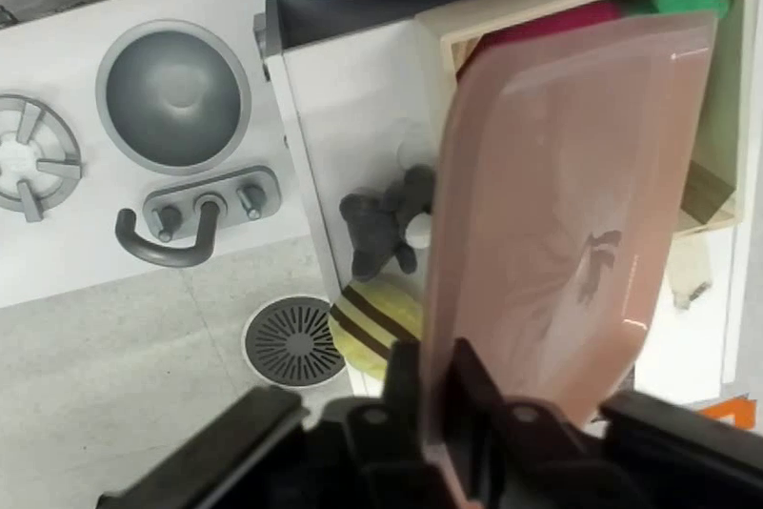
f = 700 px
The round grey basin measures 0.159 meters across.
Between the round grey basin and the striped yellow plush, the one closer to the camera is the striped yellow plush.
